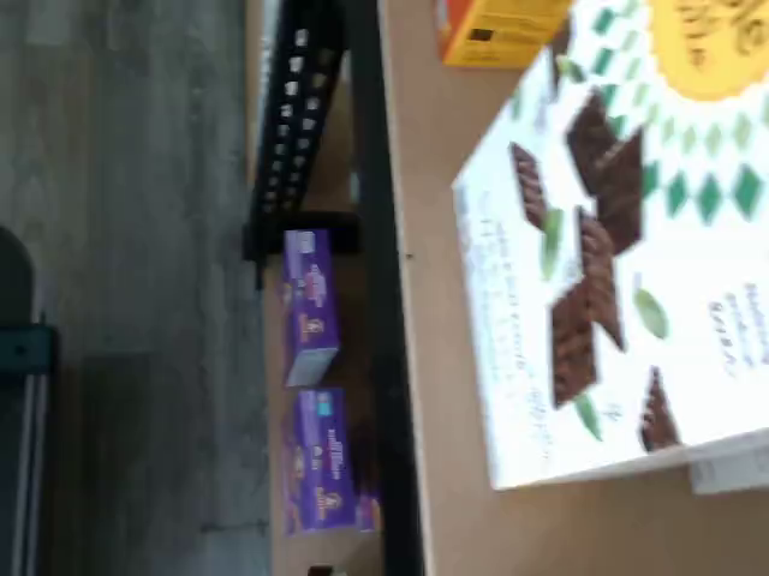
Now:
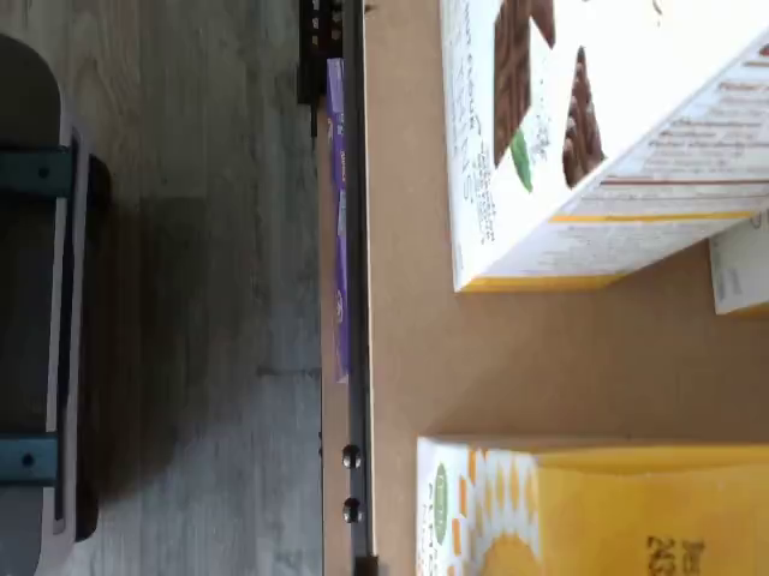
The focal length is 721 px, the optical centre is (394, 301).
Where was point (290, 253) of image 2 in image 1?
[234, 405]
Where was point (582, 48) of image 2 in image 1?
[656, 367]
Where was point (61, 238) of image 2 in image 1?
[31, 411]
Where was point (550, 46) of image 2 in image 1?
[622, 350]
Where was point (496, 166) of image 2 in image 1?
[555, 409]
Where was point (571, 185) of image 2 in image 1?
[648, 451]
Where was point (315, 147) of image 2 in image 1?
[261, 299]
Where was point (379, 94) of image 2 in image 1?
[421, 325]
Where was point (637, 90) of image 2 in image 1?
[714, 413]
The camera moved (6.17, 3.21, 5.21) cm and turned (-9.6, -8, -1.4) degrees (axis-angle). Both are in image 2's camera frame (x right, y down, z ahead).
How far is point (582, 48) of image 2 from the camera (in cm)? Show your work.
In image 1: (656, 367)
Lens distortion: small
Without the rotation = (656, 367) rotated by (9.6, 8, 1.4) degrees = (776, 254)
Disparity in y = 254 - 48 = 206 px
Pixels from centre = 254 - 301 = -47 px
Depth = (focal length * move down - pixels from centre * move ahead) / disparity = (721 * 3.21 - (-47) * 5.21) / 206 = (2314.41 - (-244.87)) / 206 = 2559.28 / 206 = 12.4 cm
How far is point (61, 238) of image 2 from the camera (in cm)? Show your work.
In image 1: (31, 411)
Lens distortion: small
Without the rotation = (31, 411) rotated by (9.6, 8, 1.4) degrees = (152, 279)
Disparity in x = 152 - 61 = 91 px
Pixels from centre = 152 - 394 = -242 px
Depth = (focal length * move right - pixels from centre * move ahead) / disparity = (721 * 6.17 - (-242) * 5.21) / 91 = (4448.57 - (-1260.82)) / 91 = 5709.39 / 91 = 62.7 cm
